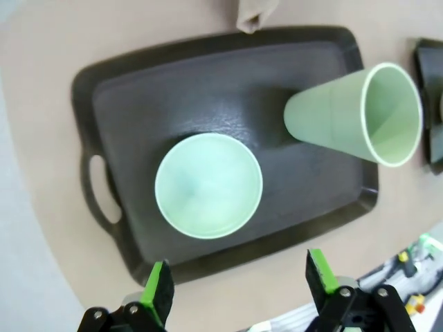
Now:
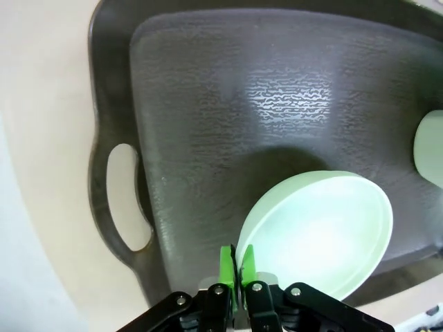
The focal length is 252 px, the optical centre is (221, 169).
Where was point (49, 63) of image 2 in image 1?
[46, 116]
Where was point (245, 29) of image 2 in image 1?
[151, 79]
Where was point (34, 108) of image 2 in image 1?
[38, 145]
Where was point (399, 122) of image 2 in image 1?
[263, 107]
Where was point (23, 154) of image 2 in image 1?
[32, 177]
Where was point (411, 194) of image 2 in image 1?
[295, 153]
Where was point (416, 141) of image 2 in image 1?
[282, 116]
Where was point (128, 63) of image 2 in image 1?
[93, 110]
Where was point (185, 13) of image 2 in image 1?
[119, 77]
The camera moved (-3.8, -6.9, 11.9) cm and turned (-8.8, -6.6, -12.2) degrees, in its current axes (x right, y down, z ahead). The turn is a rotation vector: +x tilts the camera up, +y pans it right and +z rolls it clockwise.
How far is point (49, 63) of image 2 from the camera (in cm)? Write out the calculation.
In image 1: (46, 116)
Lens distortion: too large to triangulate
Depth ≈ 14.7 cm
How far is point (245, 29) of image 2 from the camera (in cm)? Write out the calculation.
In image 1: (151, 79)
Lens distortion: too large to triangulate
Depth ≈ 14.5 cm
